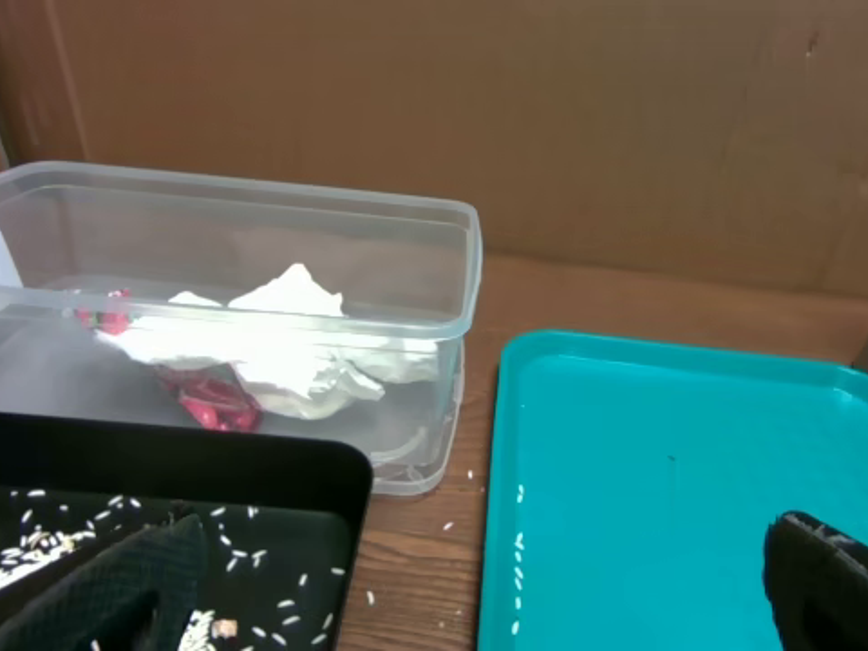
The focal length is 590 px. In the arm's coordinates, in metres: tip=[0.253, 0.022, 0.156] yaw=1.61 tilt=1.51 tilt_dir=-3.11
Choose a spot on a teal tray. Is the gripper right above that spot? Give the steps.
Teal tray: pixel (669, 442)
Where the gripper would land: below the image
Gap right in the image ~ 0.138 m
Gap up in the image ~ 0.227 m
Image right, in the arm's axes = (cos(yaw), sin(yaw)) = (cos(1.61), sin(1.61)) = (-0.039, 0.999)
Image up, in the arm's axes = (-sin(yaw), cos(yaw)) = (-0.999, -0.039)
Move = gap right * image right + gap up * image up = 0.138 * (-0.039, 0.999) + 0.227 * (-0.999, -0.039) = (-0.232, 0.129) m
New position = tip + move = (0.253, 0.022) + (-0.232, 0.129) = (0.021, 0.151) m
Distance to move = sqrt((-0.232)**2 + 0.129**2) = 0.265 m
Lined up (within 0.02 m)? 0.265 >= 0.02, so no
